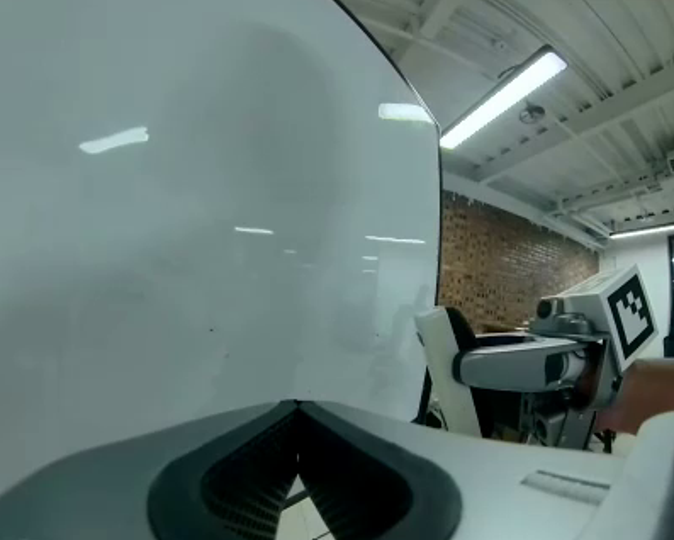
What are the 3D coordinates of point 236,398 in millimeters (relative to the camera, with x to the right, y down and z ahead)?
(-103, 136, 238)

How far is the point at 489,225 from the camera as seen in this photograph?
318.6 centimetres

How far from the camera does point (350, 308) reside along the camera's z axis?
398 mm

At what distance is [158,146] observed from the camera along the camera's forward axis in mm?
180

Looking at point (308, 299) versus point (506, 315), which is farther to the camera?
point (506, 315)

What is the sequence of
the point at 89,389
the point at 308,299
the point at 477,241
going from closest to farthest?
the point at 89,389, the point at 308,299, the point at 477,241

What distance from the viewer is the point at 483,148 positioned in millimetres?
2817

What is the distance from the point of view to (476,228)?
3.092m

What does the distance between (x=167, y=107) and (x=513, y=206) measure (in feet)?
14.133

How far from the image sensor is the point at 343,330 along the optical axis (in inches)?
15.18

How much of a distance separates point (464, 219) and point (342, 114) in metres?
3.102

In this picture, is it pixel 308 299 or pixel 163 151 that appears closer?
pixel 163 151

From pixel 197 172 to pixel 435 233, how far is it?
652 mm

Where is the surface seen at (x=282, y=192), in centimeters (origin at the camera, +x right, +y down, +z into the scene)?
(-6.3, -9.2, 29.2)

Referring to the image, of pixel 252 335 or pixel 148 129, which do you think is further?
pixel 252 335

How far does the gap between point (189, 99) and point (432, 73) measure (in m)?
2.241

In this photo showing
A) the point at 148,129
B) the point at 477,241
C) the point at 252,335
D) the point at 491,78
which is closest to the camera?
the point at 148,129

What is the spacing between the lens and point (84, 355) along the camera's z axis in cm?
13.3

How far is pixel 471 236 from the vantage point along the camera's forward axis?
3043 mm

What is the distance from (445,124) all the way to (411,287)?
2471mm

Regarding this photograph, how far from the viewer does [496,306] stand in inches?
119.41

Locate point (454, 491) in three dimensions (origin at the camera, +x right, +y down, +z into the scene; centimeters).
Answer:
(2.8, 4.8, 4.4)

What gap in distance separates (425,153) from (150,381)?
2.547ft
